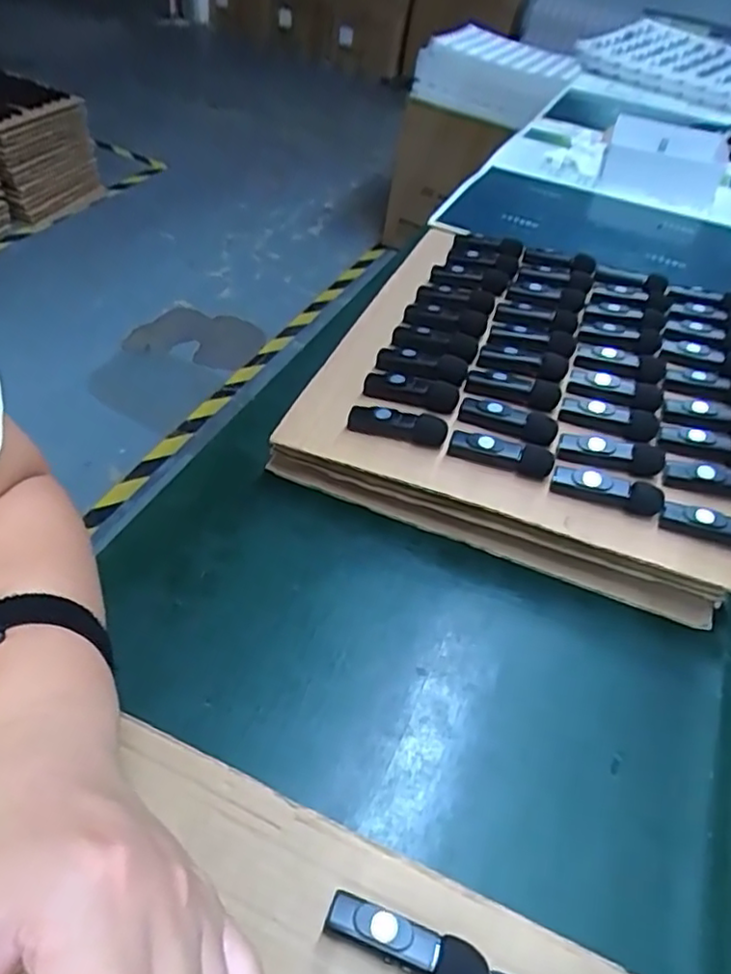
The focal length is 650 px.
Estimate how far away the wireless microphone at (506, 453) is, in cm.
40.7
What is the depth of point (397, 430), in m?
0.42
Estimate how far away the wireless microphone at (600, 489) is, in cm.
39.1
